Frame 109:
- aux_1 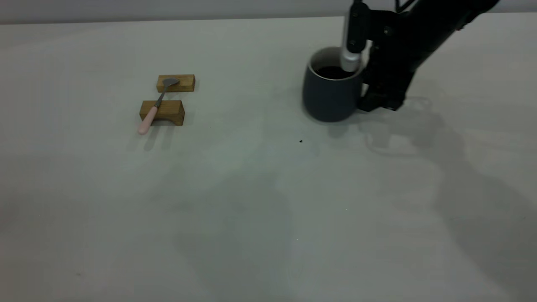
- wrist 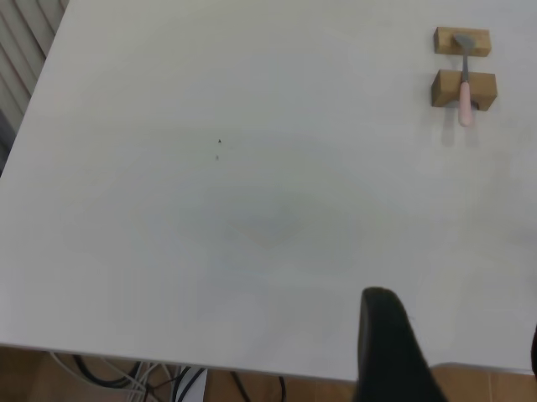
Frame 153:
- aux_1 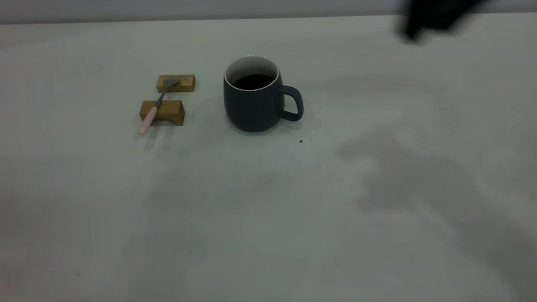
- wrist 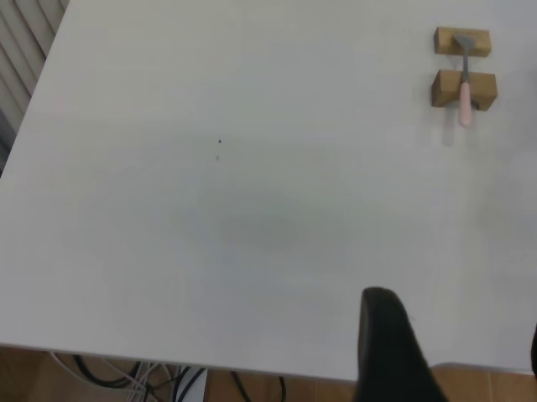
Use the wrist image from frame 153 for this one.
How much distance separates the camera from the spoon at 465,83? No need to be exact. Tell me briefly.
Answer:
About 55 centimeters from the camera.
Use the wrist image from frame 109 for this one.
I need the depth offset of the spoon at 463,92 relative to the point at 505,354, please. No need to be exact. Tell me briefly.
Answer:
The spoon at 463,92 is farther by 8 centimeters.
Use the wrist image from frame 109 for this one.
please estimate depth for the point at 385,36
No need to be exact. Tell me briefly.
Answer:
Roughly 63 centimeters from the viewpoint.
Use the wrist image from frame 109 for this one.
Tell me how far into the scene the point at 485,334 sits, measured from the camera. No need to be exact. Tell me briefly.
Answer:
Approximately 48 centimeters.
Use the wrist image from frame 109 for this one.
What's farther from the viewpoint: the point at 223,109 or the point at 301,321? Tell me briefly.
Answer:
Probably the point at 223,109.
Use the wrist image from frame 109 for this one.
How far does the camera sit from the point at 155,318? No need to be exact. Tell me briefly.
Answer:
I'd say 48 centimeters.
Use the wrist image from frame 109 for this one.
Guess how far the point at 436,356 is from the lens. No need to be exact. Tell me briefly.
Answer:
Its depth is about 47 centimeters.
